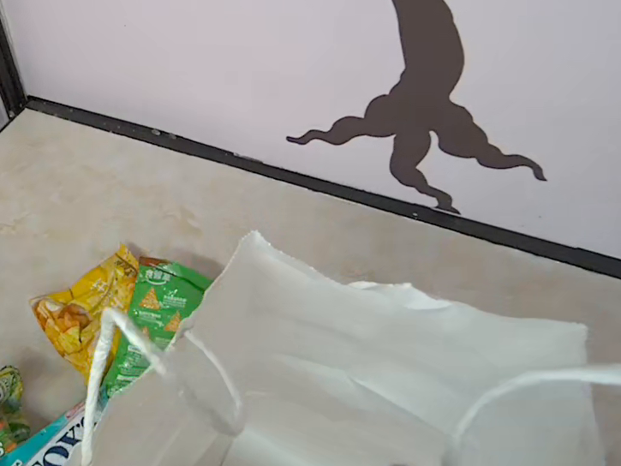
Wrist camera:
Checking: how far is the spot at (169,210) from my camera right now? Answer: ~27.4 inches
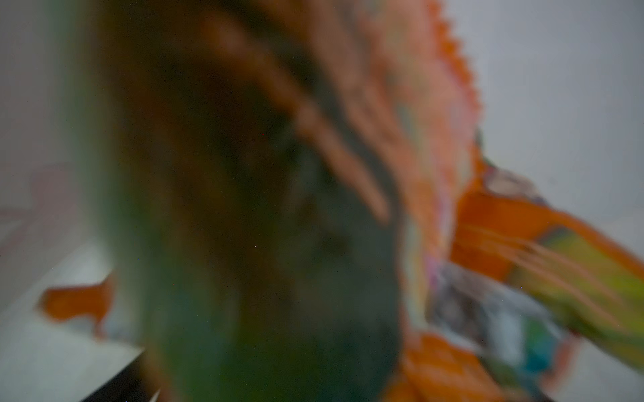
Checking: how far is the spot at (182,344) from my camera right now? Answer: ~2.3 inches
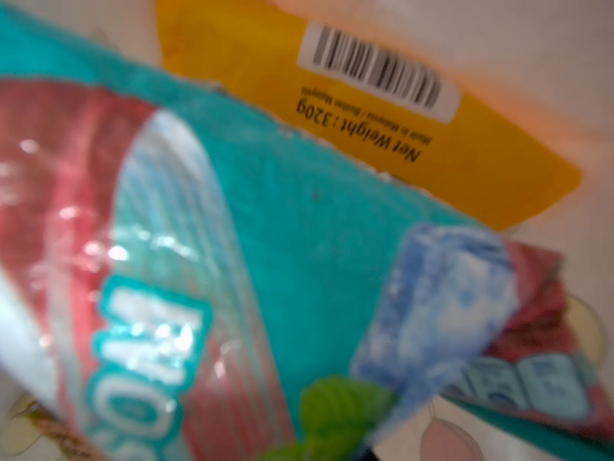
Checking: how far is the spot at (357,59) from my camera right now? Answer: ~2.7 inches
